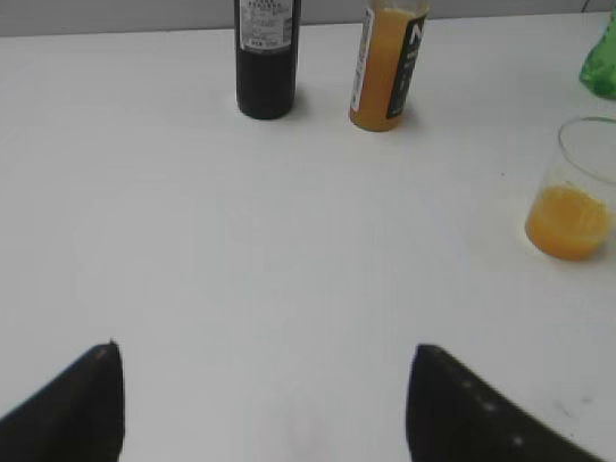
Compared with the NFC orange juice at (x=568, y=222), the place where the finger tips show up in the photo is lower.
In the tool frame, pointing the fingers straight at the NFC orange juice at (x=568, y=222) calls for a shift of 0.223 m right and 0.060 m down.
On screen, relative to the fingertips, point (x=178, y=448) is lower.
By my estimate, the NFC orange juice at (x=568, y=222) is 0.409 m from the camera.
